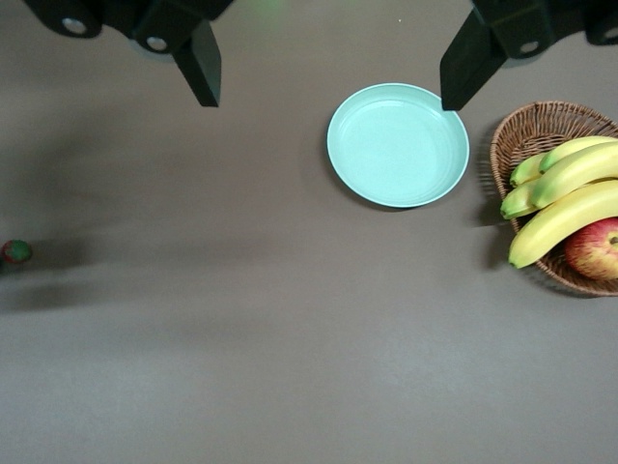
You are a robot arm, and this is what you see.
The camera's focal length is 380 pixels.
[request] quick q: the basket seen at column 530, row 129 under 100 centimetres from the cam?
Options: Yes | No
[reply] Yes
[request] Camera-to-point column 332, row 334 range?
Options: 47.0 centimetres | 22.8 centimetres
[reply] 47.0 centimetres
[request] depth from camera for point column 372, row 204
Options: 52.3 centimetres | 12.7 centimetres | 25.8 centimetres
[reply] 52.3 centimetres
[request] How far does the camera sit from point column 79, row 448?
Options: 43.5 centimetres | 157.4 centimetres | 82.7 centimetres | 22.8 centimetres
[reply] 43.5 centimetres
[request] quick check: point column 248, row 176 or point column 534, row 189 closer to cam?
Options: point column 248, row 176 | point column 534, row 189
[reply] point column 534, row 189
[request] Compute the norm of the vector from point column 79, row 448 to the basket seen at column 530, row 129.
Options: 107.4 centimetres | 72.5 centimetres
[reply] 72.5 centimetres
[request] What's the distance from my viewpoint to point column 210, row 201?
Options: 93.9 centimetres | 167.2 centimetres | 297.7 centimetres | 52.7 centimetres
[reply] 52.7 centimetres
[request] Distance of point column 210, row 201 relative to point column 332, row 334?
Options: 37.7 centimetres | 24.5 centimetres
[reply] 24.5 centimetres
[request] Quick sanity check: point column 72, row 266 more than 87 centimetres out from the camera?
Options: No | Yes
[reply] No
